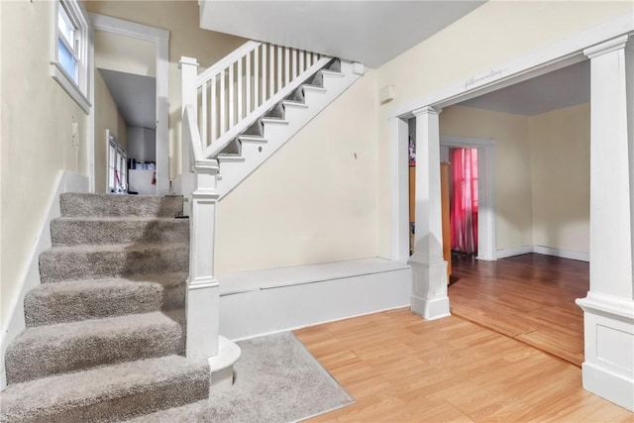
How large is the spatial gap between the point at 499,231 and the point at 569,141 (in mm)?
1800

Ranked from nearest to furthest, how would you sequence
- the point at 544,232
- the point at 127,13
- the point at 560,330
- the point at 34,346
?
the point at 34,346 → the point at 560,330 → the point at 127,13 → the point at 544,232

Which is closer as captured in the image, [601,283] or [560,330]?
[601,283]

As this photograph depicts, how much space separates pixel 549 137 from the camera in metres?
5.35

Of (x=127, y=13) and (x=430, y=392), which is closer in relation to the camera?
(x=430, y=392)

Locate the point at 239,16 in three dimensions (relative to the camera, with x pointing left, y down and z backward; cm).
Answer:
(65, -164, -263)

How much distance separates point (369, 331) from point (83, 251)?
7.10 ft

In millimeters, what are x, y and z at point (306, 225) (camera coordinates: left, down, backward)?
(111, 148, -3342)

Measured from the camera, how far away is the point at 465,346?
231cm

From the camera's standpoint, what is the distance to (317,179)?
3.38m

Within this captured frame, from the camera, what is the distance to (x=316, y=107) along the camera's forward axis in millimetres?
3311

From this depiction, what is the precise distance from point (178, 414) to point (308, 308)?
1305mm

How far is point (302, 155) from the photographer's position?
329 centimetres

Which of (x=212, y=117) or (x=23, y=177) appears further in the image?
(x=212, y=117)

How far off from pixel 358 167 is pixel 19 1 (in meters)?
2.89

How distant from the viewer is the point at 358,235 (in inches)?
142

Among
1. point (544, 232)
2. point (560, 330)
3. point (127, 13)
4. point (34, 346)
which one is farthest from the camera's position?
point (544, 232)

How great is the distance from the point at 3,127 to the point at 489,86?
119 inches

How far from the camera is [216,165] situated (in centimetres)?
173

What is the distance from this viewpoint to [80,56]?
3.03 metres

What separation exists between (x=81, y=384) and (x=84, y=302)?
0.49m

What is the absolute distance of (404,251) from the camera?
11.2 feet

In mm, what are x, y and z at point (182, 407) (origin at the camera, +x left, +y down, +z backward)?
(690, 1009, -1612)
